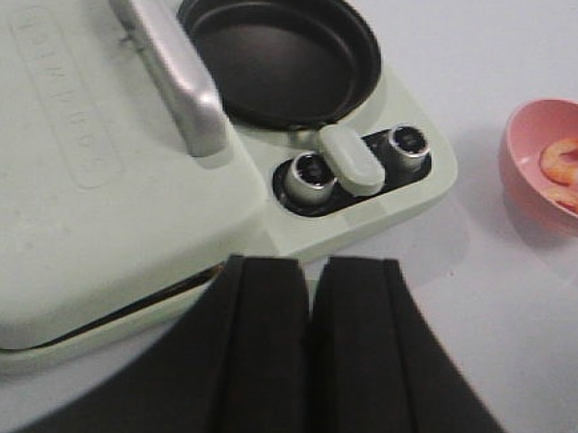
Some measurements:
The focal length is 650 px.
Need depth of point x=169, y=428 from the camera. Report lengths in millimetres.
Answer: Estimated at 72 mm.
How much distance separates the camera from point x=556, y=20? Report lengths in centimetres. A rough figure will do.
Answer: I'd say 75 cm.
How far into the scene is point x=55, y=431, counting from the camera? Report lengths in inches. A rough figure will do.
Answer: 3 in.
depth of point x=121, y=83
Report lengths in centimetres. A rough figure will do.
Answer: It's roughly 40 cm from the lens.
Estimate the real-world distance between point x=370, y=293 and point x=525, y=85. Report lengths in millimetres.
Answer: Around 632 mm.
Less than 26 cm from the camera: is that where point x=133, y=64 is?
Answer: Nope.
